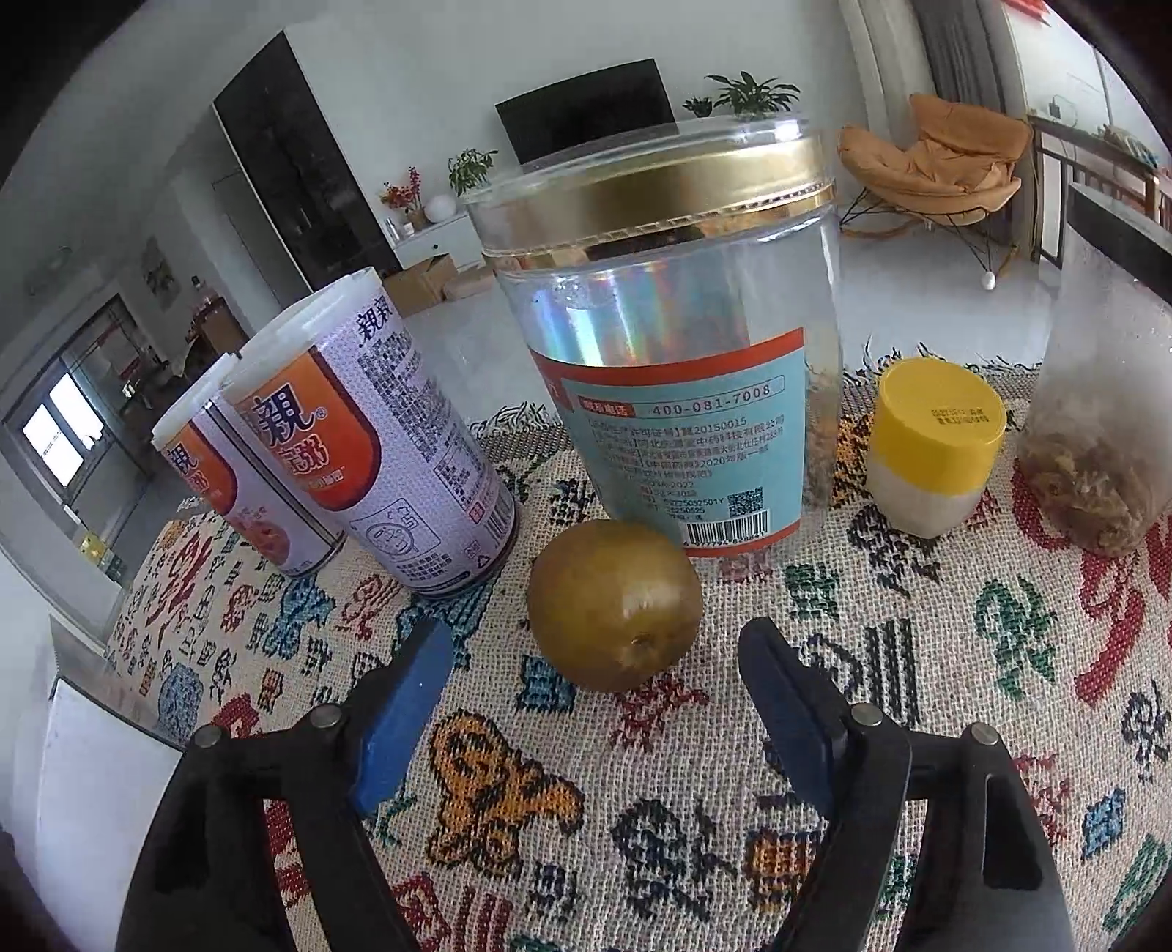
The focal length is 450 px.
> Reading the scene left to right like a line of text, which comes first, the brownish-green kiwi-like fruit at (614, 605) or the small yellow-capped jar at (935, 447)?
the brownish-green kiwi-like fruit
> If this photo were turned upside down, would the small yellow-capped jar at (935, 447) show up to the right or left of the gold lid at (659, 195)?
left
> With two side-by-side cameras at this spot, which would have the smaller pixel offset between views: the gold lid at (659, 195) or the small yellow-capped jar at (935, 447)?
the small yellow-capped jar
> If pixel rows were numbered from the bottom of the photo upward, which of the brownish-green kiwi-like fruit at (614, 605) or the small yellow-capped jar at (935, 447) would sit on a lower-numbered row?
the brownish-green kiwi-like fruit
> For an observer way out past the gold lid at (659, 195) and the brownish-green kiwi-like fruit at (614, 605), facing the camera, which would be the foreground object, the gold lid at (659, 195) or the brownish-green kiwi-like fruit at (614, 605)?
the brownish-green kiwi-like fruit
